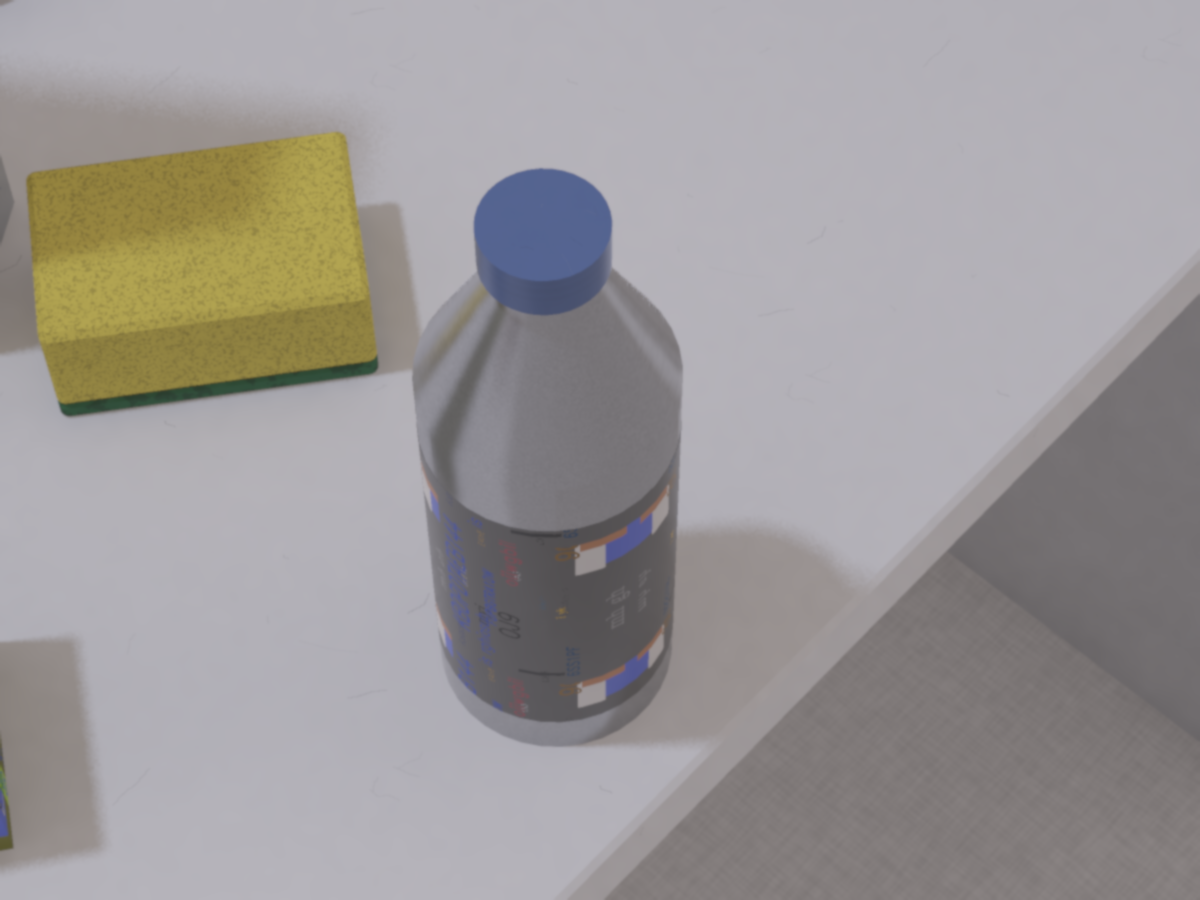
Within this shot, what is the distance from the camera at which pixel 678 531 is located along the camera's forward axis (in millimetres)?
803

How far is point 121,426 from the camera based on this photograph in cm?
82.2

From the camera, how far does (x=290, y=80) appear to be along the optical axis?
0.887 m

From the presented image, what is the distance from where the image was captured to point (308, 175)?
2.682 ft

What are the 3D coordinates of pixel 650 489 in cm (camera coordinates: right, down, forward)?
(1.2, 0.9, 67.6)

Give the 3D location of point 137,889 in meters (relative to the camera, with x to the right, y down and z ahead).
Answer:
(-0.120, 0.114, 0.747)

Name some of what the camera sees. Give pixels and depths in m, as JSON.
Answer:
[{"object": "bottle", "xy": [550, 470], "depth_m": 0.651}]

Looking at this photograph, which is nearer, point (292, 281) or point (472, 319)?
point (472, 319)

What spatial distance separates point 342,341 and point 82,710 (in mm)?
127

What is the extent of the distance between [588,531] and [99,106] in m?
0.286

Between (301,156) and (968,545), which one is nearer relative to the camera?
(301,156)

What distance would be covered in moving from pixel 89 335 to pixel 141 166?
0.058m

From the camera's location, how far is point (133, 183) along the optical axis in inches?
32.13

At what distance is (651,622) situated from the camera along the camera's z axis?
0.735 m

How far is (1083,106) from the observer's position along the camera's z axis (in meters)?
0.881

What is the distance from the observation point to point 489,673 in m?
0.742

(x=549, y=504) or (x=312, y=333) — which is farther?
(x=312, y=333)

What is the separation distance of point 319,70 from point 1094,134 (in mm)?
238
